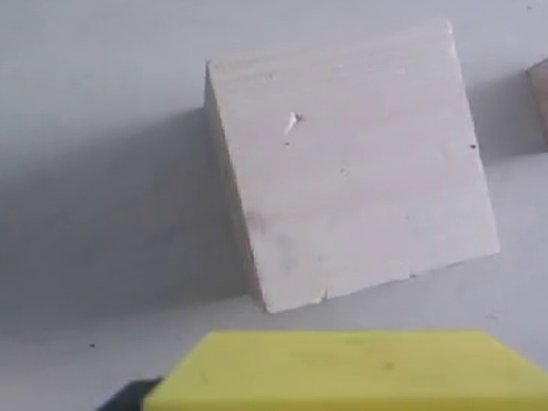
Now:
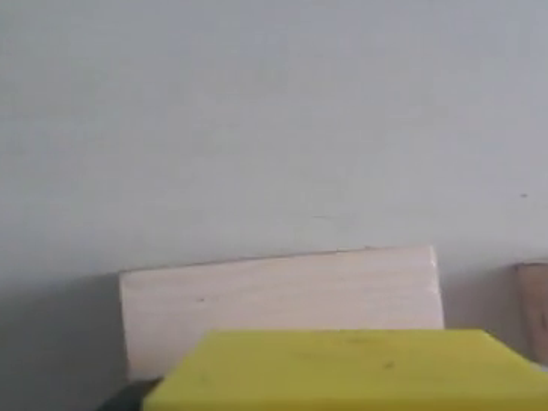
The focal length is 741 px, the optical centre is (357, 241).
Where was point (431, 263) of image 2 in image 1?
[447, 33]
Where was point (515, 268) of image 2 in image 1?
[527, 72]
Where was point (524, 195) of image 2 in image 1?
[528, 7]
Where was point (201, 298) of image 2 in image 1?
[271, 74]
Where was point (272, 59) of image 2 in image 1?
out of view
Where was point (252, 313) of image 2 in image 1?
[312, 83]
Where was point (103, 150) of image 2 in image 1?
[168, 7]
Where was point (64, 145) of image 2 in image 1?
[137, 7]
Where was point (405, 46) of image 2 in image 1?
out of view
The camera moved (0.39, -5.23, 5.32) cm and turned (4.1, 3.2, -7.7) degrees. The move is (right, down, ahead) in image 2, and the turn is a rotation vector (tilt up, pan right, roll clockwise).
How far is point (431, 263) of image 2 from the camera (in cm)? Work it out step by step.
Match in image 1: (447, 33)
Lens distortion: small
Without the rotation = (447, 33) rotated by (-4.1, -3.2, 7.7) degrees = (427, 101)
Parallax in y = 101 - 263 = -162 px
Pixels from centre = 101 - 241 = -140 px
Depth = (focal length · move down - pixels from centre · move ahead) / parallax = (741 · (-5.23) - (-140) · 5.32) / (-162) = (-3875.43 - (-744.8)) / (-162) = -3130.63 / (-162) = 19.3 cm
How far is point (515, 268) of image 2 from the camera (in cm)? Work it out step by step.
Match in image 1: (527, 72)
Lens distortion: small
Without the rotation = (527, 72) rotated by (-4.1, -3.2, 7.7) degrees = (499, 149)
Parallax in y = 149 - 268 = -119 px
Pixels from centre = 149 - 241 = -92 px
Depth = (focal length · move down - pixels from centre · move ahead) / parallax = (741 · (-5.23) - (-92) · 5.32) / (-119) = (-3875.43 - (-489.44)) / (-119) = -3385.99 / (-119) = 28.5 cm
